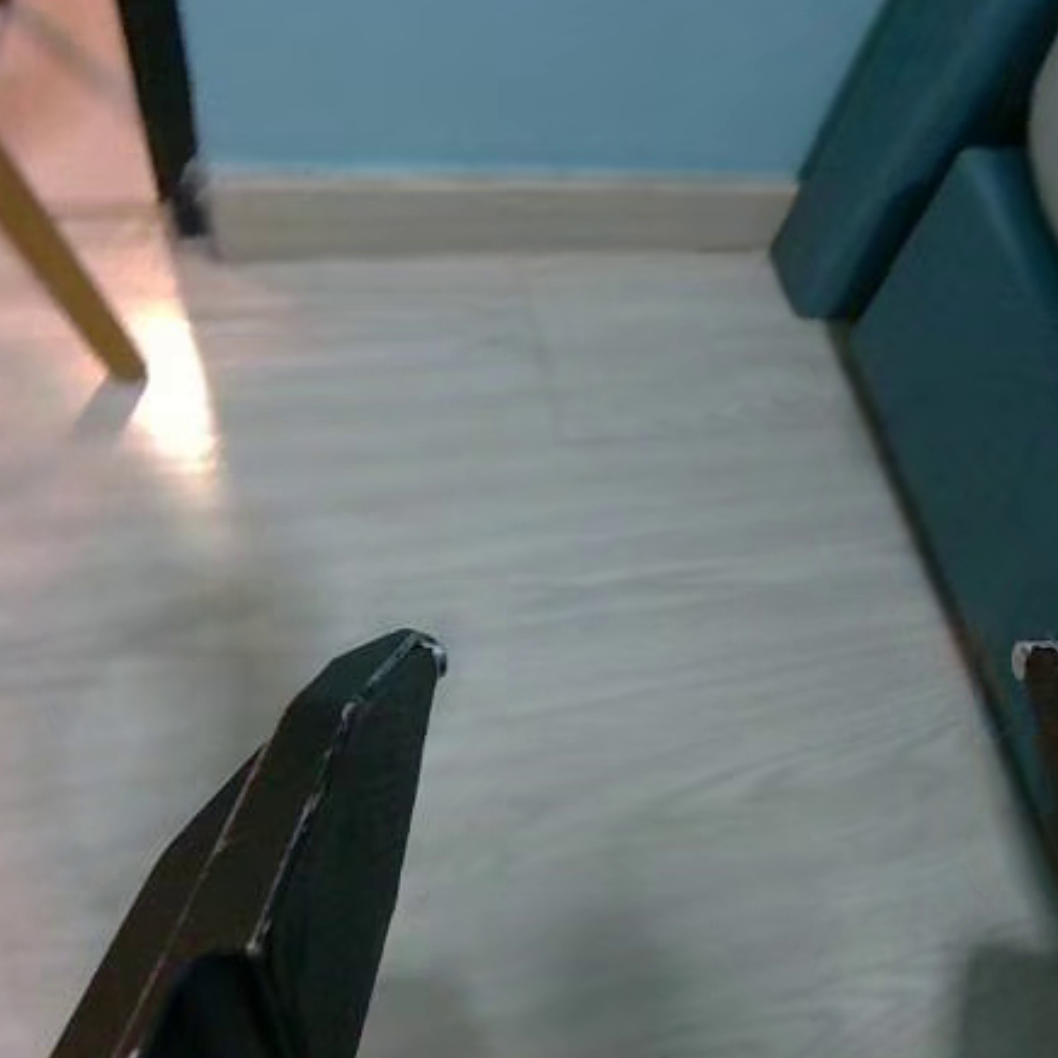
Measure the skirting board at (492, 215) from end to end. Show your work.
Physical size ≈ 46.9 cm
Edge pixels: (209, 215), (785, 215)
Size in the image = 785 − 209 = 576 px
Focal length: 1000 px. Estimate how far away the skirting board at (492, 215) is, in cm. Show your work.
Distance from the camera = focal length × physical size ÷ size in the image = 1000 × 46.9 ÷ 576 = 81.4 cm
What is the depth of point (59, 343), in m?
0.686
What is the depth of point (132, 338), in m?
0.705
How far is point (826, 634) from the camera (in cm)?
73.3
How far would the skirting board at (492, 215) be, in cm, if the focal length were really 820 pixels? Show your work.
Distance from the camera = focal length × physical size ÷ size in the image = 820 × 46.9 ÷ 576 = 66.8 cm
